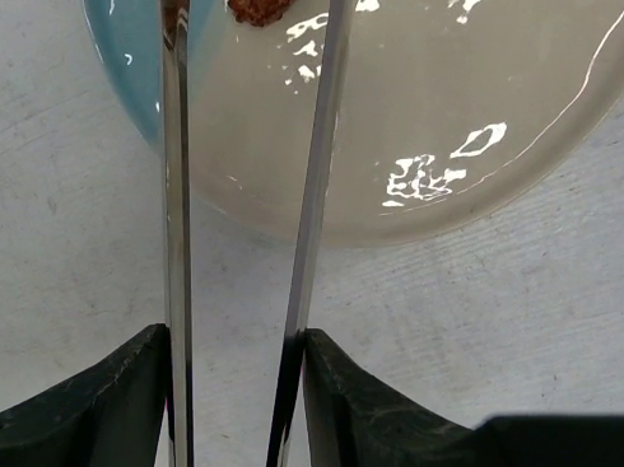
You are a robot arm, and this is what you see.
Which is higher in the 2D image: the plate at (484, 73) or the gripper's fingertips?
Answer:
The plate at (484, 73)
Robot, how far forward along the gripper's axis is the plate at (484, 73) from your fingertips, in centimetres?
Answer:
Roughly 10 centimetres
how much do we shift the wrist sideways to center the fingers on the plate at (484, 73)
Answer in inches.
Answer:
Right 4 inches
